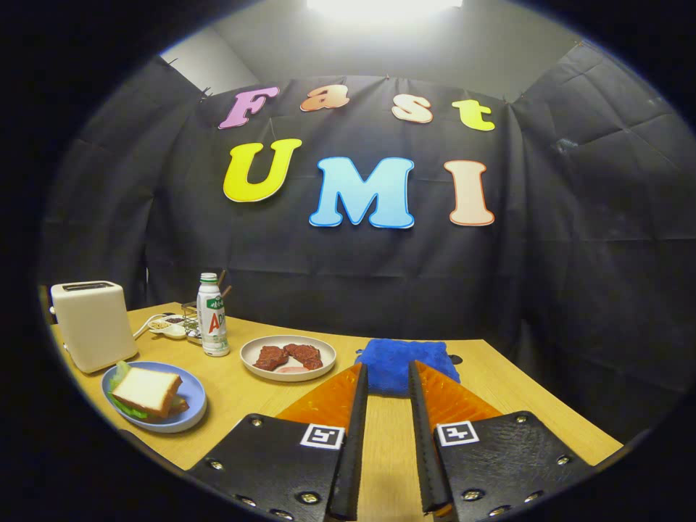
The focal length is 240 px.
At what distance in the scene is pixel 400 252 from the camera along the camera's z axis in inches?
29.83

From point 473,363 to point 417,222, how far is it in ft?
1.74

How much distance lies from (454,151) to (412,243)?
473 millimetres

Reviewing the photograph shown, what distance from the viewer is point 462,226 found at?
0.74 m

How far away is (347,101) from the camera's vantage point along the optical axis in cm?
83.0

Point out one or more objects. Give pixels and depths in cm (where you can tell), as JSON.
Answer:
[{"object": "cream toaster", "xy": [92, 324]}, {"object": "white drink bottle", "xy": [211, 316], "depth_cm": 43.9}, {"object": "wooden table", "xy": [259, 395], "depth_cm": 32.4}, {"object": "white tray", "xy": [251, 356], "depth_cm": 46.3}, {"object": "blue cloth", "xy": [396, 362], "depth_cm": 37.6}, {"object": "bread slice", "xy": [146, 391]}]

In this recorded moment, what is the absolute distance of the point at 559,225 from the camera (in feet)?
1.86

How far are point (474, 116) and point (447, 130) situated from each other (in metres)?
0.21

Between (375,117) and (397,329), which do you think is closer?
(397,329)

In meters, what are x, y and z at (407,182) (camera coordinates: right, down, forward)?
(0.200, -0.320, 0.774)

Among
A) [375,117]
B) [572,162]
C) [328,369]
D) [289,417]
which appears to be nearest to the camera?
[289,417]

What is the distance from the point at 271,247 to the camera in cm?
79.6

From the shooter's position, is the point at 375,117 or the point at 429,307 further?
the point at 375,117

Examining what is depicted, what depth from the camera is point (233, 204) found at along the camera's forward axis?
2.687ft

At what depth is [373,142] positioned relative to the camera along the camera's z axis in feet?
2.61

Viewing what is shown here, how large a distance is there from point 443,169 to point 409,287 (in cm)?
51.2

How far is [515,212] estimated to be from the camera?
0.72 m

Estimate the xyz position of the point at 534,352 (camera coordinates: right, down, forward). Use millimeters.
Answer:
(651, 380, 592)
